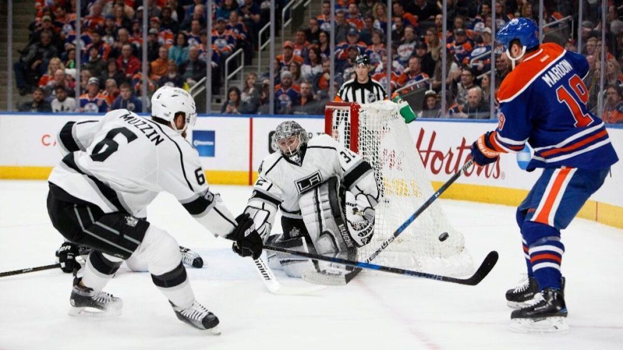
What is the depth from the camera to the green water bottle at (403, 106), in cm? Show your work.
Edges: (395, 93), (412, 121)
True size across the view ≈ 18.5 cm
Apparent size = sqrt((412 - 395)^2 + (121 - 93)^2) = 33 px
Focal length ≈ 1700 px
Distance from the camera = focal length * true size / apparent size = 1700 * 18.5 / 33 = 953.0 cm
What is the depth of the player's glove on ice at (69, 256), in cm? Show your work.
Edges: (67, 241), (67, 273)
True size across the view ≈ 15.9 cm
Apparent size = 273 - 241 = 32 px
Distance from the camera = focal length * true size / apparent size = 1700 * 15.9 / 32 = 844.7 cm
